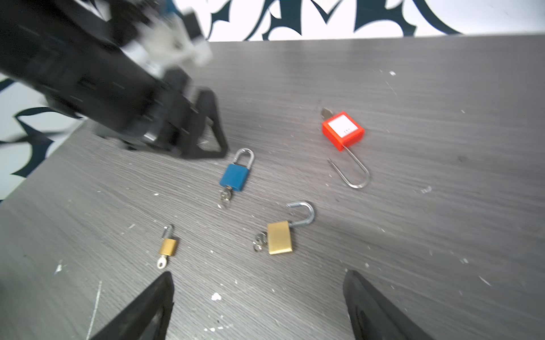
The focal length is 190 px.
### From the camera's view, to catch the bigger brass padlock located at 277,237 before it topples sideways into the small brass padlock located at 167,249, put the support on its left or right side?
Left

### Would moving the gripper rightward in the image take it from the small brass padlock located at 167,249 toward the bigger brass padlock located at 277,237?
Yes

